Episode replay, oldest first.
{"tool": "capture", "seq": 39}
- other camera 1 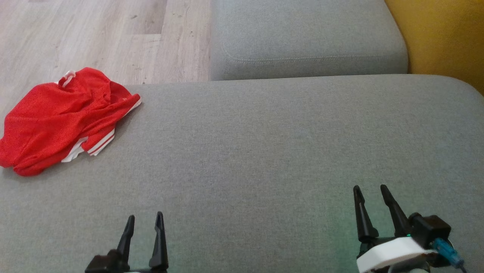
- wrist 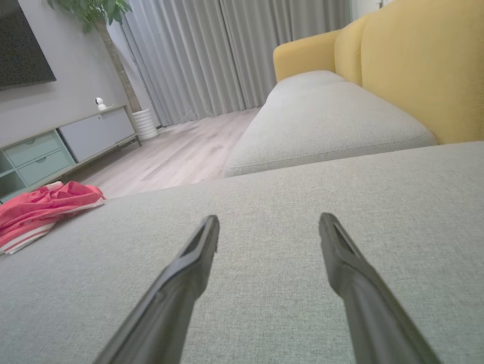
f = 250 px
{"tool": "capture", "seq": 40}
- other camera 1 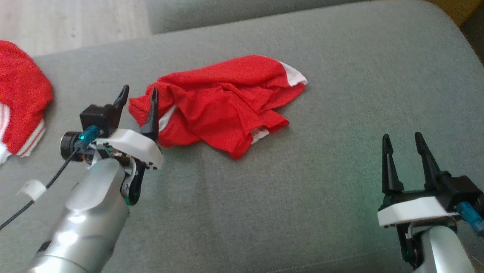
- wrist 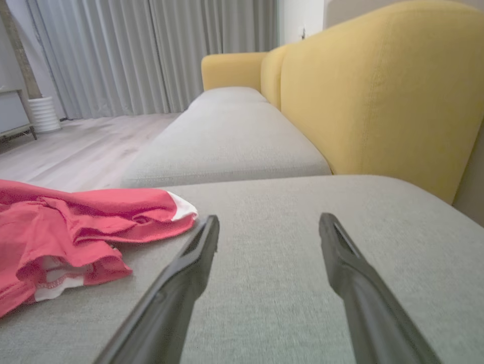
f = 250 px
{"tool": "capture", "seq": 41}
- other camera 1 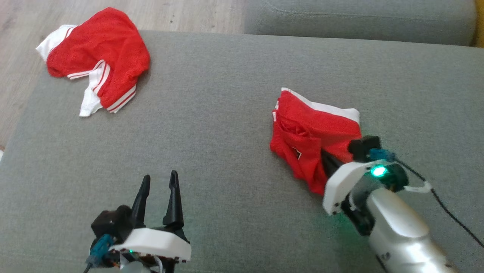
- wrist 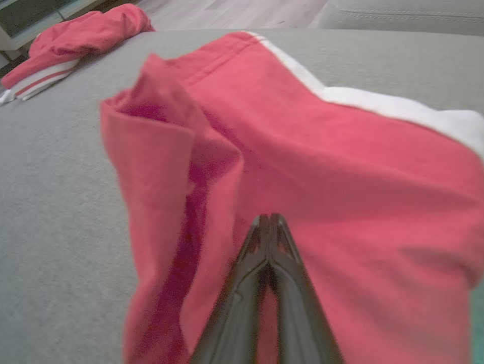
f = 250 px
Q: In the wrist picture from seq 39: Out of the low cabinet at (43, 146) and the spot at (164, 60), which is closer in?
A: low cabinet at (43, 146)
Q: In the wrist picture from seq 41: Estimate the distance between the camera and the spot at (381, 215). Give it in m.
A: 0.10
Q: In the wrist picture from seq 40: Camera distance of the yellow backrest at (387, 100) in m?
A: 0.50
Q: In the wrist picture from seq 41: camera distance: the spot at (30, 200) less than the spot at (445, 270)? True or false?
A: false
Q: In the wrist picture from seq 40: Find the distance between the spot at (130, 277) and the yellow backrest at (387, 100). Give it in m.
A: 0.54
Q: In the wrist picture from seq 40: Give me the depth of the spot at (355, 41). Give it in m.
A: 0.56
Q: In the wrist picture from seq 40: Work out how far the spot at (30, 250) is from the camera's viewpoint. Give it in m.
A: 0.22
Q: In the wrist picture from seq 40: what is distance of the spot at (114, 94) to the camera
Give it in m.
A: 3.61
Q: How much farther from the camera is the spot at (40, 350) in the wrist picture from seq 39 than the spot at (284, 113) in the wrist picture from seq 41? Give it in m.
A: 0.09
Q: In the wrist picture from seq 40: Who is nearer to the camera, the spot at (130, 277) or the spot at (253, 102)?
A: spot at (130, 277)
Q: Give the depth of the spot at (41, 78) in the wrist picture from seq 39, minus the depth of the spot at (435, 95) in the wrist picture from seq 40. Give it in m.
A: 1.91
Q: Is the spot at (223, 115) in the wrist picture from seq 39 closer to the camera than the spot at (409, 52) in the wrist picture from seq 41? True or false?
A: false
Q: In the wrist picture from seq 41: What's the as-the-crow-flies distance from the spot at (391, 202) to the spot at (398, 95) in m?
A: 0.10
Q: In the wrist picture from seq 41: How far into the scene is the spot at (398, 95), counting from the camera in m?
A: 0.16
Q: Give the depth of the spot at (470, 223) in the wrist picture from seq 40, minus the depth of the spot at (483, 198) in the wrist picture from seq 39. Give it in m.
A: 0.07
